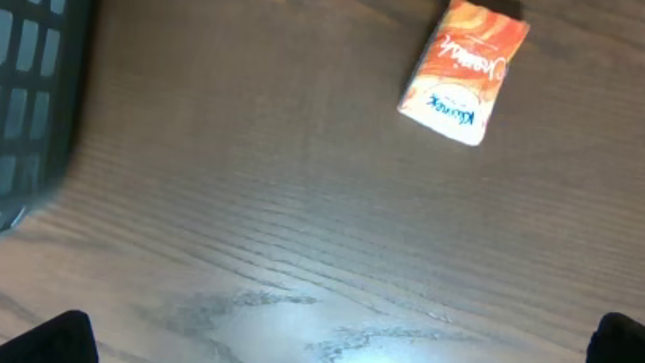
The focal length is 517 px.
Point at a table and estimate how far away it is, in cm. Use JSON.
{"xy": [621, 222], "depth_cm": 31.2}
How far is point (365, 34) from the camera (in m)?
0.325
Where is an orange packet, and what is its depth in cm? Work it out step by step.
Pixel: (463, 69)
Endpoints: (437, 131), (488, 7)
Size in the image = √((488 - 437)² + (131 - 7)²) = 134 px
True size ≈ 7.4 cm
Depth = focal length × true size / size in the image = 517 × 7.4 / 134 = 28.6 cm
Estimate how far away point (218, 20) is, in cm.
33.4
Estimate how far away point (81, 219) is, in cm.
34.6
